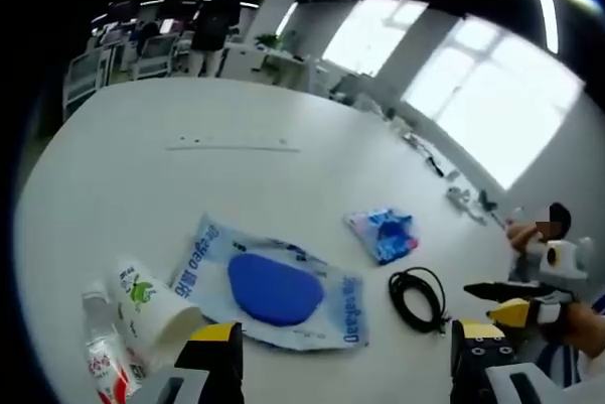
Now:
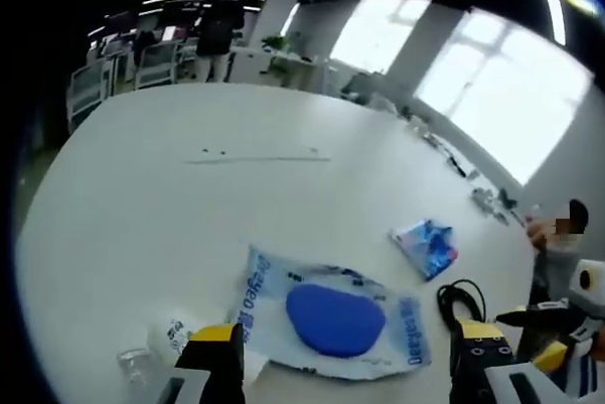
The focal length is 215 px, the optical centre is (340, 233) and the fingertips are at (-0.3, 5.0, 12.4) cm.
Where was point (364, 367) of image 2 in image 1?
[296, 337]
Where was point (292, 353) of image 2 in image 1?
[227, 314]
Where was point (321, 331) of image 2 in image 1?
[258, 298]
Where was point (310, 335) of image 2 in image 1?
[246, 301]
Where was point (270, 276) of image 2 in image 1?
[216, 243]
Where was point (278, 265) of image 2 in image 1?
[226, 234]
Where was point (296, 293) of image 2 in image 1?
[238, 261]
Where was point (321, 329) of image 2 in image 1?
[258, 296]
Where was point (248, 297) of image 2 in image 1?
[194, 258]
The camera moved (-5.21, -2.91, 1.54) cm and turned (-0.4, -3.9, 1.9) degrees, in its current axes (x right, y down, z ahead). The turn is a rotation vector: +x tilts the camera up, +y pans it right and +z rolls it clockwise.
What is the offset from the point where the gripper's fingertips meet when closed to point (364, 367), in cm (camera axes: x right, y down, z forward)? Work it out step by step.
In image 1: (296, 337)
Lens distortion: too large to triangulate
Depth ~ 18.7 cm
Right of the camera ~ 2.5 cm
Down from the camera ~ 13.6 cm
From the fingertips = (right, down, depth) - fingertips = (2.5, 13.6, 18.7) - (-0.3, 5.0, 12.4) = (2.8, 8.6, 6.3) cm
Between the fingers? no
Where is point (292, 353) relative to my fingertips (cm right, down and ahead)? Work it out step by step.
In image 1: (227, 314)
Lens distortion: too large to triangulate
Depth ~ 16.9 cm
Right of the camera ~ -4.3 cm
Down from the camera ~ 10.8 cm
From the fingertips = (right, down, depth) - fingertips = (-4.3, 10.8, 16.9) - (-0.3, 5.0, 12.4) = (-4.0, 5.8, 4.5) cm
Between the fingers? no
